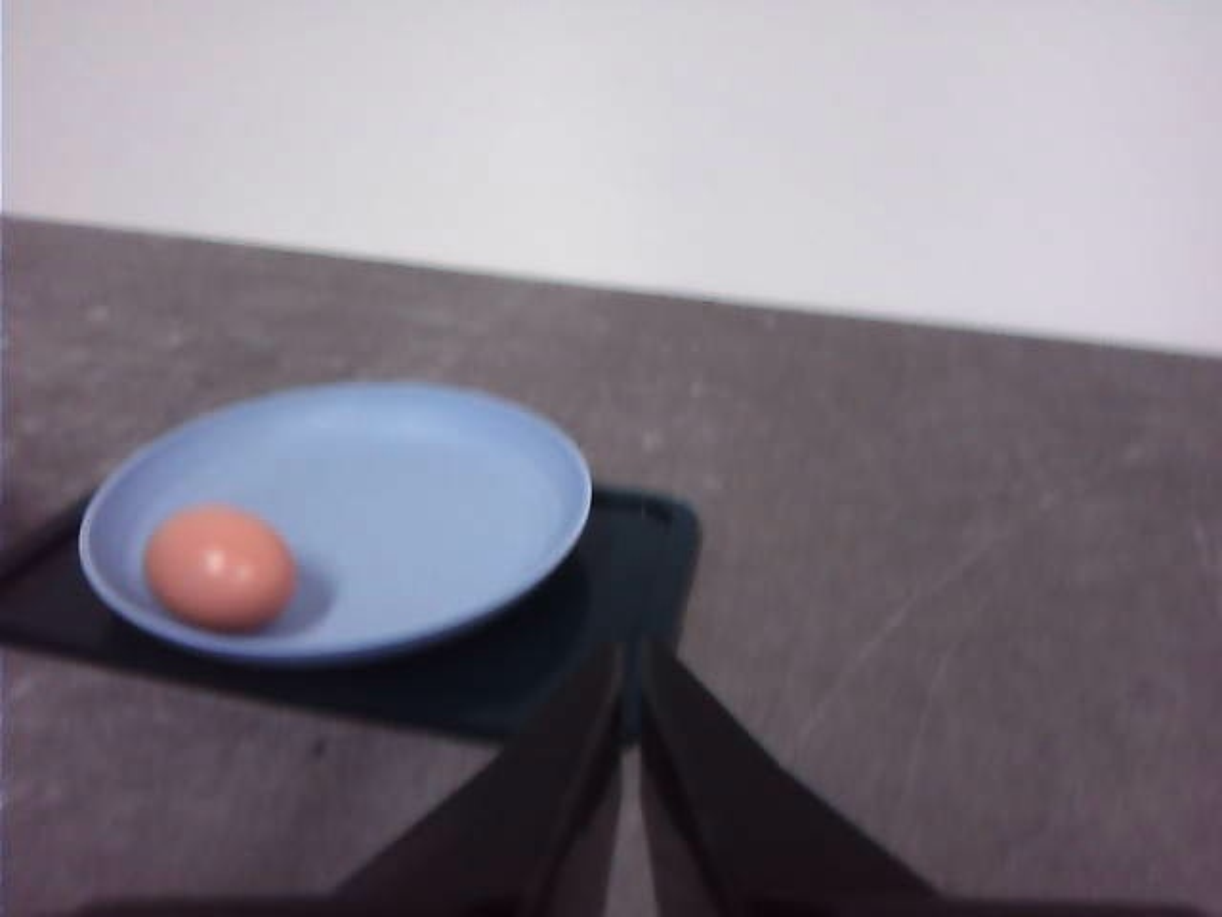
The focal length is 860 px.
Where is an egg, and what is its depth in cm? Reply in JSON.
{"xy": [218, 564], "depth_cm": 29.9}
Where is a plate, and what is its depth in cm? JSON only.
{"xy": [422, 505], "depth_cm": 39.4}
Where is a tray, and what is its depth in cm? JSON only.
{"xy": [621, 583], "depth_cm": 36.3}
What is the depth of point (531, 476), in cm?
40.1
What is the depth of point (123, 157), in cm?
77.3
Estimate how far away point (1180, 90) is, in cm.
59.5
